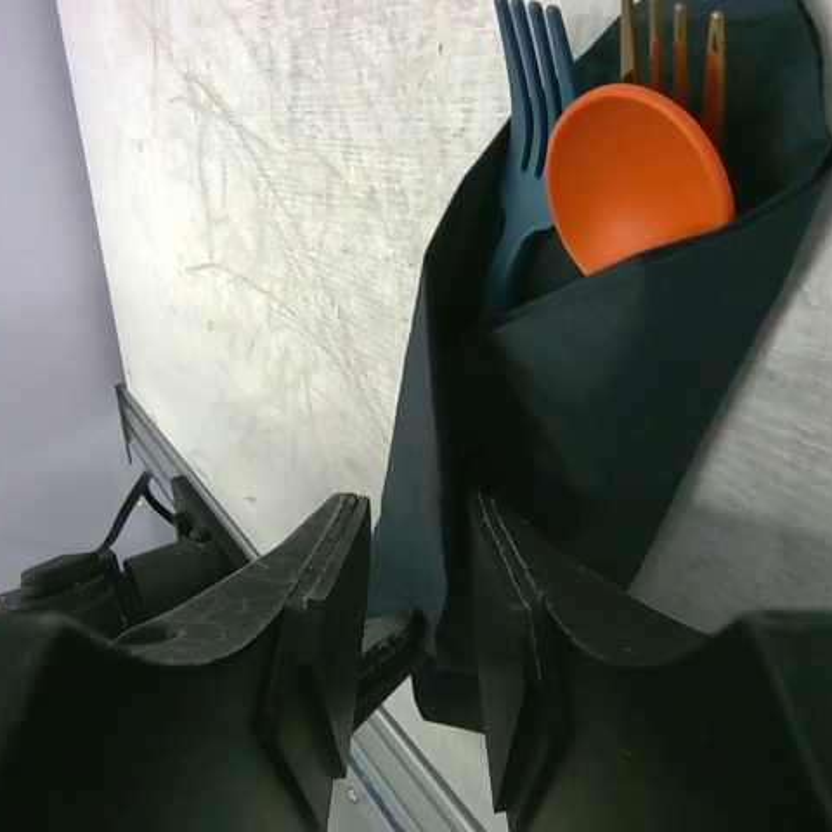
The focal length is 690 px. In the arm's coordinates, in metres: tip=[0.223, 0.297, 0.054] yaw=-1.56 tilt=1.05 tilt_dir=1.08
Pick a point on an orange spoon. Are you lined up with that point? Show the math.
Orange spoon: pixel (637, 177)
Spot straight below the gripper: (452, 483)
Error right in the image ≈ 0.024 m
Error up in the image ≈ 0.068 m
Image right, in the arm's axes = (cos(yaw), sin(yaw)) = (cos(-1.56), sin(-1.56)) = (0.011, -1.000)
Image up, in the arm's axes = (-sin(yaw), cos(yaw)) = (1.000, 0.011)
Move = error right × image right + error up × image up = 0.024 × (0.011, -1.000) + 0.068 × (1.000, 0.011) = (0.068, -0.023) m
Target = tip + move = (0.223, 0.297) + (0.068, -0.023) = (0.291, 0.274) m
Length of the move = √(0.068² + (-0.023)²) = 0.072 m
Lined up (within 0.02 m)? 0.072 ≥ 0.02, so no
